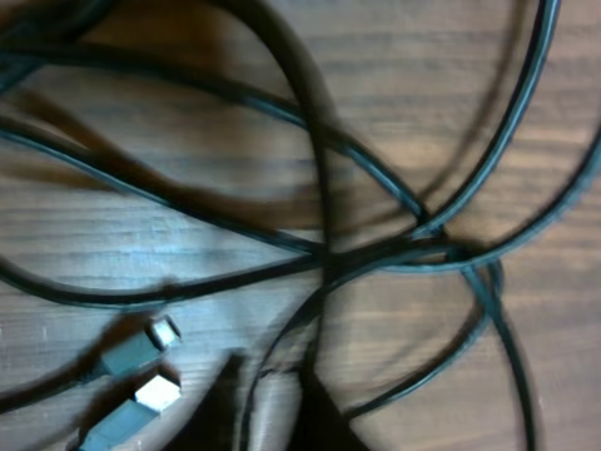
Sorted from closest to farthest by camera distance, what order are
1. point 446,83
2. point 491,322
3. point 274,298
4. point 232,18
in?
point 232,18, point 446,83, point 274,298, point 491,322

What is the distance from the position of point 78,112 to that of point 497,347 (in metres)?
0.188

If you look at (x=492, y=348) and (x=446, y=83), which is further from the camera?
(x=492, y=348)

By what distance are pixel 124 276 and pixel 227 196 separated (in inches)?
1.64

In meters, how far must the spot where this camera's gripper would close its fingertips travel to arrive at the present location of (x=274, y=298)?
0.048

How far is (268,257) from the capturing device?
0.133 meters

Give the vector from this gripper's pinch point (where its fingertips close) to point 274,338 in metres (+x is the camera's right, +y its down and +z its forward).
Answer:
(-0.002, 0.008, 0.057)

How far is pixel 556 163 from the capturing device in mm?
141

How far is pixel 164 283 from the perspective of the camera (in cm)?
12.8

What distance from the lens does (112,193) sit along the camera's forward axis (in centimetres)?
10.9

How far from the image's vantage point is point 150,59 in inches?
3.75

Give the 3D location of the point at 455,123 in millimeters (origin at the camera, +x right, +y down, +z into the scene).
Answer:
(46, -30, 124)

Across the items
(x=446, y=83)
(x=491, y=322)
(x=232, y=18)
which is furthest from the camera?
(x=491, y=322)

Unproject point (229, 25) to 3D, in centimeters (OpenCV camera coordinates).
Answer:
(-1.7, -4.8, 9.6)

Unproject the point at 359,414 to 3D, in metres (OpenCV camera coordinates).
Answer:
(0.009, 0.030, 0.065)

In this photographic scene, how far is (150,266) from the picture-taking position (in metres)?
0.124

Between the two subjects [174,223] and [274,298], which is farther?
[274,298]

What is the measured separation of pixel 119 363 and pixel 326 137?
0.104 meters

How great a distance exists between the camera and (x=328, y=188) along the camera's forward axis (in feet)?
0.409

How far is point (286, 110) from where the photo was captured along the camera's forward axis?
0.359ft

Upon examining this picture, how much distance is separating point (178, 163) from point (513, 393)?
7.86 inches

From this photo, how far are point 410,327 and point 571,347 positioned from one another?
3.65 inches

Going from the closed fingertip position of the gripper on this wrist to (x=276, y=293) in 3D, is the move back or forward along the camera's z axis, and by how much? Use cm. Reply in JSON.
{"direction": "forward", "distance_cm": 4.6}

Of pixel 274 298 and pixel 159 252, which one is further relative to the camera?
pixel 274 298

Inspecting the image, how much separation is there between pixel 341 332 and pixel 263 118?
0.294 ft

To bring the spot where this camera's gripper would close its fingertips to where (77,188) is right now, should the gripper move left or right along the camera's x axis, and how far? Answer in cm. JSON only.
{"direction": "left", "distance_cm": 5.3}

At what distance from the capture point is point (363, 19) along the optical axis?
103 millimetres
